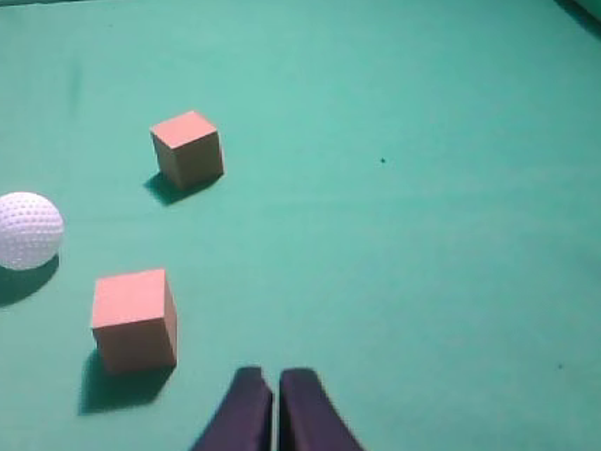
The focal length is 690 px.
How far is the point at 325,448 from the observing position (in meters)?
0.09

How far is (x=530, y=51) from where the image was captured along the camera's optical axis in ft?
1.60

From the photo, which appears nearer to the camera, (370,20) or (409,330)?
(409,330)

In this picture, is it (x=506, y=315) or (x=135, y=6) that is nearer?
(x=506, y=315)

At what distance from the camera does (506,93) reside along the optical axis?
44.9 centimetres

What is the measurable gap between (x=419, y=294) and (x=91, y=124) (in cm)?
27.6

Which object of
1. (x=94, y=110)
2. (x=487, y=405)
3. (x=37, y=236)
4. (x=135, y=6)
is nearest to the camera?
(x=487, y=405)

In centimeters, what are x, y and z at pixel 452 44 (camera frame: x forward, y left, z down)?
(51.2, -11.2, -13.4)

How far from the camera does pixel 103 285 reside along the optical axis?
298 mm

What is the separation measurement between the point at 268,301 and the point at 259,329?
18 mm

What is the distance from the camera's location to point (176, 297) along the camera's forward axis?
336mm

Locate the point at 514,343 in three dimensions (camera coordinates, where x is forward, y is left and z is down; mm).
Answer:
(293, -89, 49)

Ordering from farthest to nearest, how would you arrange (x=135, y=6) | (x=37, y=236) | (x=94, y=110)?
(x=135, y=6), (x=94, y=110), (x=37, y=236)

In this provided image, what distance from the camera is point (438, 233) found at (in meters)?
0.35

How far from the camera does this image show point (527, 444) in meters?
0.26

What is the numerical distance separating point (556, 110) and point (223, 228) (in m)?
0.22

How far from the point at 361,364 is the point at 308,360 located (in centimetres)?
2.3

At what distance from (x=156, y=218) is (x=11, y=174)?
4.71 inches

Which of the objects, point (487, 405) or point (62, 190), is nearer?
point (487, 405)

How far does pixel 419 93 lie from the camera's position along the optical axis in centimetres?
46.3

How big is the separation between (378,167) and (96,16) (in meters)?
0.38

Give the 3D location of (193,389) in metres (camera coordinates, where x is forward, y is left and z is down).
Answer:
(0.292, 0.045, 0.069)

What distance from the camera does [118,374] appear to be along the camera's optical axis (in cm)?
30.1
